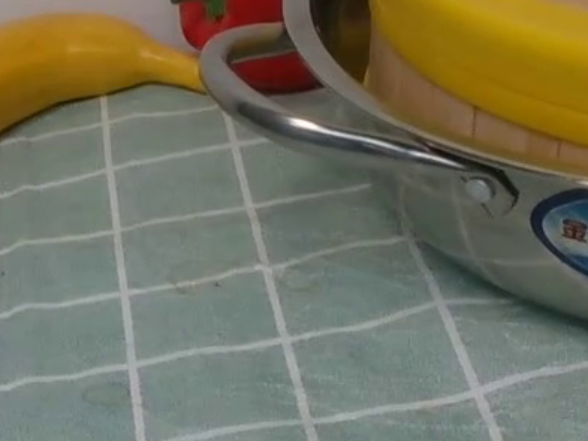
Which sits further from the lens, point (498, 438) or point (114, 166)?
point (114, 166)
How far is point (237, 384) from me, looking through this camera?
approximately 39.2 centimeters
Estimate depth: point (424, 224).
approximately 40.4 centimeters
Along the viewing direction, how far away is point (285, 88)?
approximately 42.3 centimeters
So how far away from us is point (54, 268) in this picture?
approximately 46.0 centimeters
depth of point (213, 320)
approximately 42.0 centimeters
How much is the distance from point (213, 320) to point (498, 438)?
approximately 10.3 centimeters
